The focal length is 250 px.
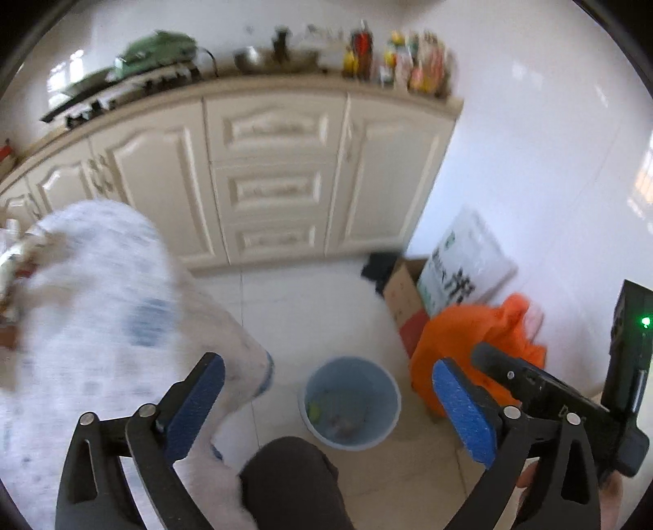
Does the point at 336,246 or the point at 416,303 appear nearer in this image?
the point at 416,303

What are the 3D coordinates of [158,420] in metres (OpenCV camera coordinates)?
(-0.054, 0.043, 0.060)

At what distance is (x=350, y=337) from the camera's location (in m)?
0.982

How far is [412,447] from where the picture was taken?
717mm

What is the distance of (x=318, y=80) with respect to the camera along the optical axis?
0.570m

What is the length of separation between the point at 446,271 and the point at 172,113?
99.2 centimetres

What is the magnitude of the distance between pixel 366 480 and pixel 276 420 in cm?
35.9

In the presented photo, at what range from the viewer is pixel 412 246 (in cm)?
117.6

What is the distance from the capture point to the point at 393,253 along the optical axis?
1.227 metres

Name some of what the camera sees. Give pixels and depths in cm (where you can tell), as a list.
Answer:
- light blue bin (350, 402): 76.4 cm
- cardboard box (404, 294): 96.8 cm
- white rice sack (465, 269): 70.1 cm
- patterned cloth (94, 310)

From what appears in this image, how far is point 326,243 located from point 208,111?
29.01 inches

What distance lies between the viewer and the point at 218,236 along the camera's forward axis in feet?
3.096

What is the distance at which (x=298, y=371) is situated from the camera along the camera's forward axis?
868 mm

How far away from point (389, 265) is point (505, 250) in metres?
0.572

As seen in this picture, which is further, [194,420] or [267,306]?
[267,306]

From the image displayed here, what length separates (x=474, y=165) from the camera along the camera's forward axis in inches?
27.30

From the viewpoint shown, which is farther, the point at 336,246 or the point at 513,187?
the point at 336,246

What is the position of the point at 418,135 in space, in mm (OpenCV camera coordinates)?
(333, -550, 775)
